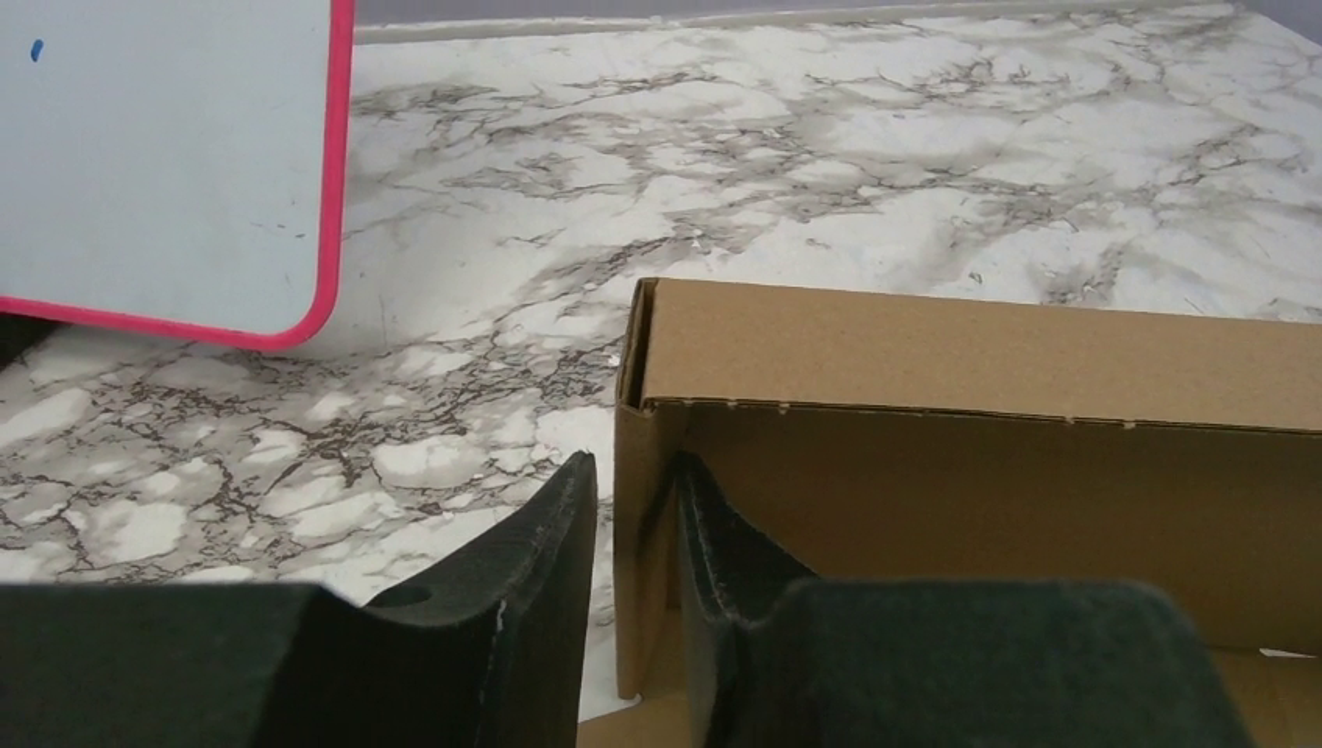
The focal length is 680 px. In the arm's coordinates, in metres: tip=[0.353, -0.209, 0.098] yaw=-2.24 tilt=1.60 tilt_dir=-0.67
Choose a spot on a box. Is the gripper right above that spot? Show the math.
Box: pixel (1085, 443)
Where the gripper would land: (634, 467)
Error right in the picture: about 0.094 m
Error up in the picture: about -0.004 m
Picture right, in the arm's axes = (cos(yaw), sin(yaw)) = (cos(-2.24), sin(-2.24)) = (-0.620, -0.784)
Picture up, in the arm's axes = (-sin(yaw), cos(yaw)) = (0.784, -0.620)
Move = error right * picture right + error up * picture up = 0.094 * (-0.620, -0.784) + (-0.004) * (0.784, -0.620) = (-0.061, -0.071) m
New position = tip + move = (0.353, -0.209) + (-0.061, -0.071) = (0.292, -0.280) m
Length of the move = sqrt((-0.061)^2 + (-0.071)^2) = 0.094 m
Lined up (within 0.02 m)? 0.094 >= 0.02, so no
